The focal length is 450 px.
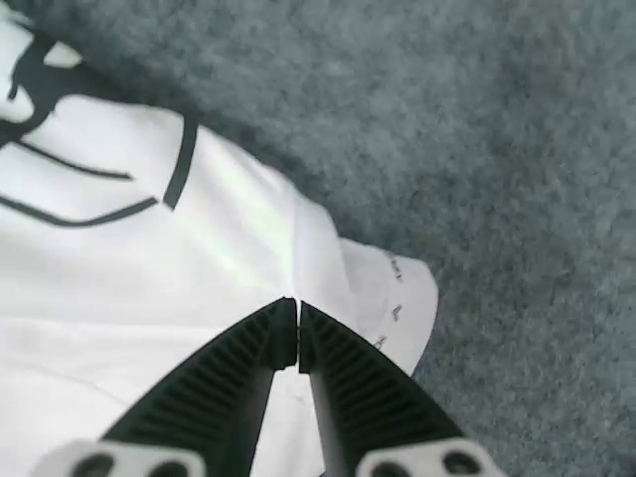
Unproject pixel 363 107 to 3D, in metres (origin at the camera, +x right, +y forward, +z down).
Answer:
(0.020, 0.184, -0.052)

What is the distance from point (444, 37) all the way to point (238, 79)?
0.284 ft

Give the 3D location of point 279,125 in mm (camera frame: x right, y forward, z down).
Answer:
(-14, 179, -43)

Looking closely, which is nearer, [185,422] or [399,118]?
[185,422]

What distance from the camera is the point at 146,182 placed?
0.16 metres

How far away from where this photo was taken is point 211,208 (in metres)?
0.16

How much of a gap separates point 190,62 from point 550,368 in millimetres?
205

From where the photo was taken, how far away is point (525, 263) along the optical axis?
0.664 ft

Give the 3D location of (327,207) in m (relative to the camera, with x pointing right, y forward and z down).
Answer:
(0.006, 0.186, -0.011)

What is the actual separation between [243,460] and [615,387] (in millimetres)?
205

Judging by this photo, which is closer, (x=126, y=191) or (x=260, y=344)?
(x=260, y=344)

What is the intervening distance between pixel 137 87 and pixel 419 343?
0.494 ft

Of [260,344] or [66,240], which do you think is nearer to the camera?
[260,344]

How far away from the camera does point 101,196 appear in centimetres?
15.9

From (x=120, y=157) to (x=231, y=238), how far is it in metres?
0.05

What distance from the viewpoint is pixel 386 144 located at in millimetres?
187

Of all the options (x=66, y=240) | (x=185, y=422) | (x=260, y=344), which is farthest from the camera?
(x=66, y=240)

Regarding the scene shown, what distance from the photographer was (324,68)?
180 millimetres

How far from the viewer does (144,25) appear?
0.550 ft

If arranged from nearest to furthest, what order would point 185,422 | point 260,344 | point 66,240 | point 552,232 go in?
point 185,422
point 260,344
point 66,240
point 552,232

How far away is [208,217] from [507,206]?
12.8 cm

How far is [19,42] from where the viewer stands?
0.522ft

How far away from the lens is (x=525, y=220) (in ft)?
0.66
